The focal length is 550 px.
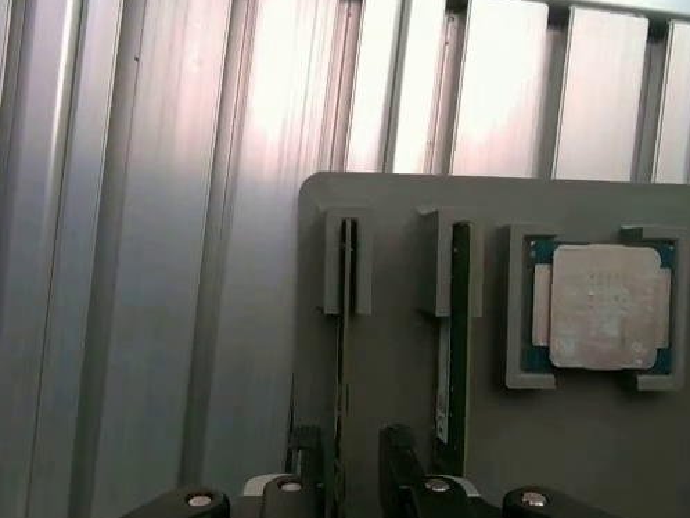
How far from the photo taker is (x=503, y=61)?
0.693 feet

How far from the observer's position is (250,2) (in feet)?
0.679

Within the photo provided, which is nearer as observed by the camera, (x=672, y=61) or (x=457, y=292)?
(x=457, y=292)

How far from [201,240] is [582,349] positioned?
14.1 cm

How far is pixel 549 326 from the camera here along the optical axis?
0.191 m

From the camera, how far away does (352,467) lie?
19.6 cm

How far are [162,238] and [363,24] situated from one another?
11.1cm

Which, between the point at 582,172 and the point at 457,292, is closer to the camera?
the point at 457,292

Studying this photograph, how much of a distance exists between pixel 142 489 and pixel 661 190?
22.5 centimetres

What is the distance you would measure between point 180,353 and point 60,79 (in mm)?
111

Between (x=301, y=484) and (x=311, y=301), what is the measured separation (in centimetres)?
9.6

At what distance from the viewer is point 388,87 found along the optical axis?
20.8cm

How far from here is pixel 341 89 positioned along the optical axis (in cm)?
20.7

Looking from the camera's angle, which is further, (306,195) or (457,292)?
(306,195)

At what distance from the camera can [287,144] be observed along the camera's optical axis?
0.668 ft

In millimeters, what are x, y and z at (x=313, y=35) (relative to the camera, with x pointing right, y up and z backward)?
(-12, 84, -206)

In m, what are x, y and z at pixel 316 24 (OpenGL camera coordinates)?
(-0.011, 0.088, -0.206)

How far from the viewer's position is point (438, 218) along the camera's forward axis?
0.179 m

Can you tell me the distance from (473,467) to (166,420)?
0.114 m

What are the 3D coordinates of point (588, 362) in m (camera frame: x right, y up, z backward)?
(0.084, -0.036, -0.191)

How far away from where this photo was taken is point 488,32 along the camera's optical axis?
0.211 meters
